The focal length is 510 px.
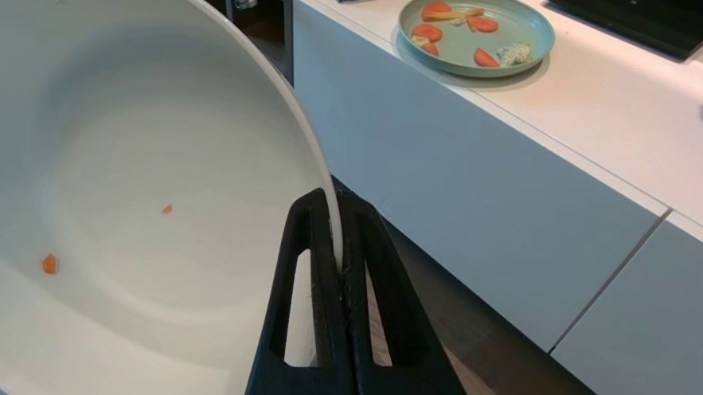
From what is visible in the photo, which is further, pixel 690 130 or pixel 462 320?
pixel 462 320

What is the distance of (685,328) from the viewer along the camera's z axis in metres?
0.572

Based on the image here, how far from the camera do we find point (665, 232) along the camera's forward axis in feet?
1.745

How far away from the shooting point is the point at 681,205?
1.769 feet

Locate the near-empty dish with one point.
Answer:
(91, 191)

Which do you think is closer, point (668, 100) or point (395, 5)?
point (668, 100)

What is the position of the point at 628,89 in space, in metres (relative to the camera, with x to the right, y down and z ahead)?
(0.329, -0.128, 0.661)

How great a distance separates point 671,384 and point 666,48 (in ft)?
1.364

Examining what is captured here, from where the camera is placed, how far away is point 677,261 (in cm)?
53.9

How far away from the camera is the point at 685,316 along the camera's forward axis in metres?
0.564

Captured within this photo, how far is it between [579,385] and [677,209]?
1.399 feet

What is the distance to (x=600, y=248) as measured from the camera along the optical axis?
1.953 ft

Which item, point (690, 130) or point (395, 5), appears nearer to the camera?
point (690, 130)

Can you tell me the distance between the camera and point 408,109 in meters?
0.719

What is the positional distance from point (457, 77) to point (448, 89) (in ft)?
0.080

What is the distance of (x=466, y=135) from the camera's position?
66.4 cm

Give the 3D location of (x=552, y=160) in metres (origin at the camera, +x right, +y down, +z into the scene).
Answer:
(0.215, -0.039, 0.586)

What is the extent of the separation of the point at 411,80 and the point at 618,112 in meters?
0.243
